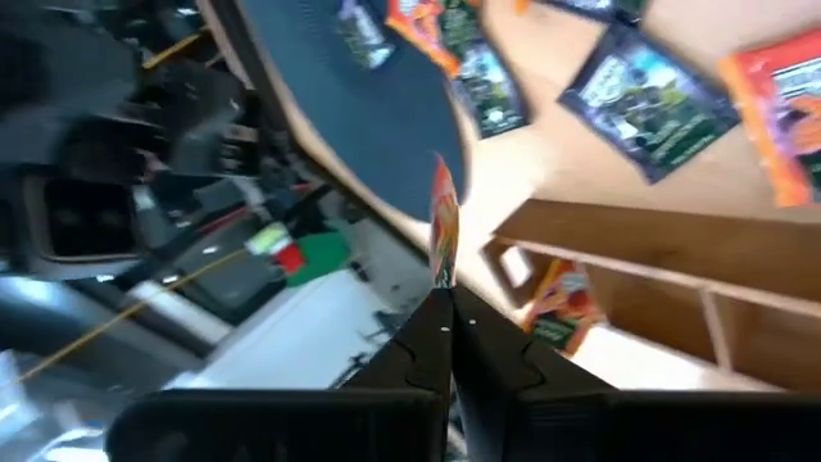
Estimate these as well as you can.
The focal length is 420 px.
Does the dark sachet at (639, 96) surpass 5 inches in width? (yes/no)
No
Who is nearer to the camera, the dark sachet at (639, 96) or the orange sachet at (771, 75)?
Should be the orange sachet.
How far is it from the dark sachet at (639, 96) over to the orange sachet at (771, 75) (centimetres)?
Looks like 5.4 centimetres.
